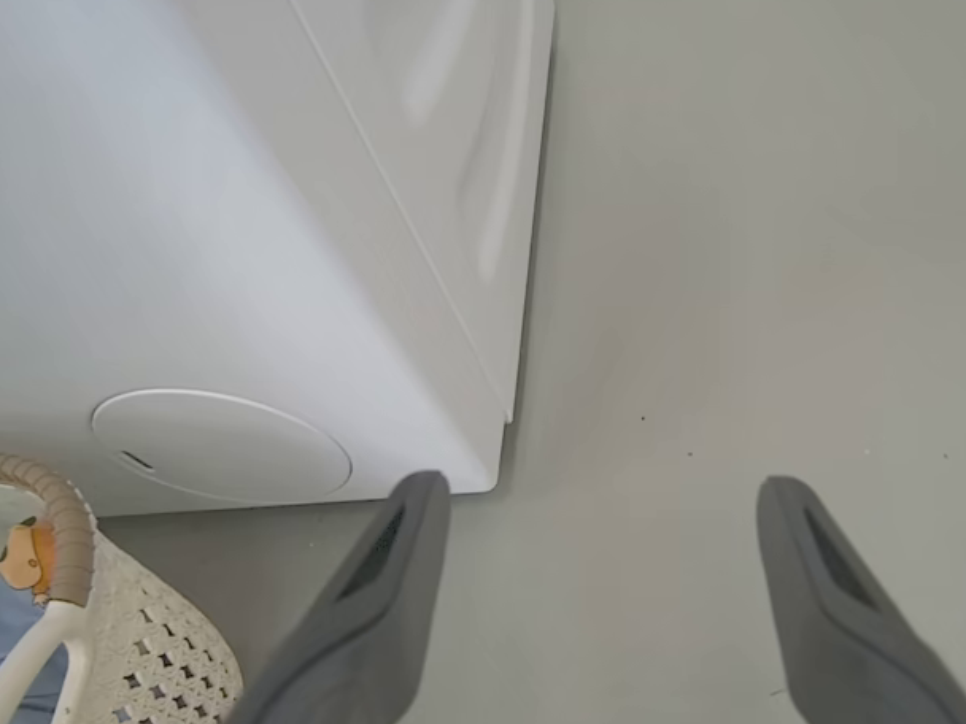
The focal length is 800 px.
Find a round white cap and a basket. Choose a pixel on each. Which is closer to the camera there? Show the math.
Round white cap: pixel (223, 443), depth ~ 33.7 cm
Basket: pixel (70, 546), depth ~ 26.3 cm
Depths: 26.3 < 33.7
Closer to the camera: basket
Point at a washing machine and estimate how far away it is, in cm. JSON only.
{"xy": [37, 118], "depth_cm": 19.7}
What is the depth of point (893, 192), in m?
0.44
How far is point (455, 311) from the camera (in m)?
0.33
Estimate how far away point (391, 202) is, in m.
0.28
